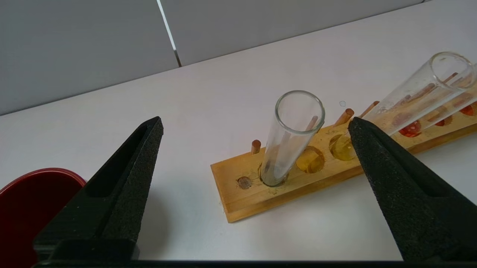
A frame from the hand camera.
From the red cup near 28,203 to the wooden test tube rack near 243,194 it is 0.17 metres.
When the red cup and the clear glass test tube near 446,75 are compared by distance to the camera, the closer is the clear glass test tube.
